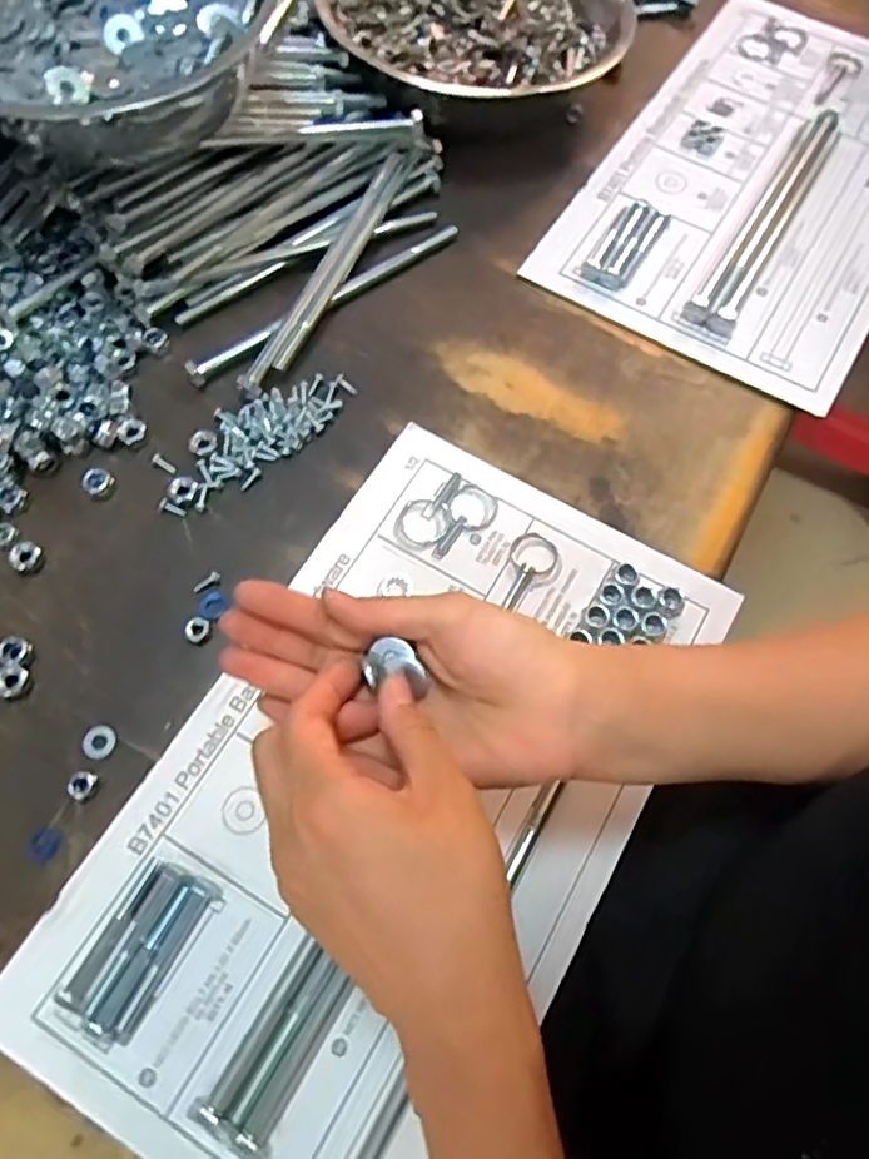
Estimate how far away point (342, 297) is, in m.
0.48
